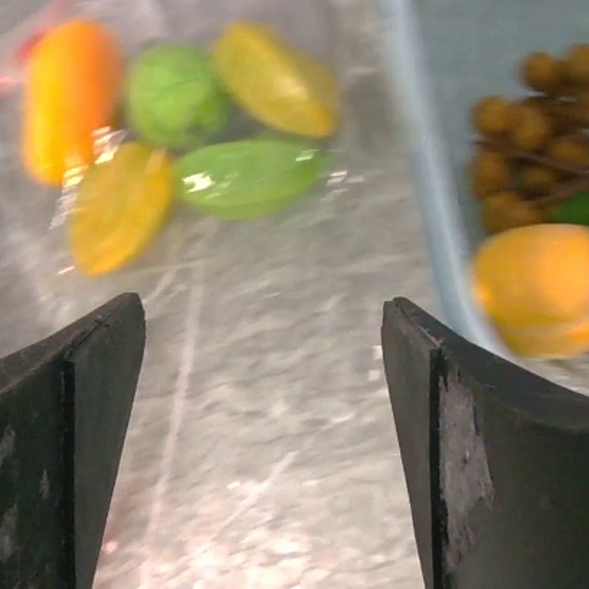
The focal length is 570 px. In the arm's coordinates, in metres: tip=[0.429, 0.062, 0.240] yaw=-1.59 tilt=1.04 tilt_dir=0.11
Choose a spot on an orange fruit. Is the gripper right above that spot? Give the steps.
Orange fruit: pixel (540, 288)
Going straight down, the gripper lands at: (353, 316)
Error right in the image ≈ 0.089 m
Error up in the image ≈ 0.009 m
Image right, in the arm's axes = (cos(yaw), sin(yaw)) = (cos(-1.59), sin(-1.59)) = (-0.019, -1.000)
Image up, in the arm's axes = (-sin(yaw), cos(yaw)) = (1.000, -0.019)
Move = error right * image right + error up * image up = 0.089 * (-0.019, -1.000) + 0.009 * (1.000, -0.019) = (0.007, -0.089) m
New position = tip + move = (0.429, 0.062) + (0.007, -0.089) = (0.436, -0.027) m
Length of the move = sqrt(0.007^2 + (-0.089)^2) = 0.089 m
Lined up (within 0.02 m)? 0.089 >= 0.02, so no
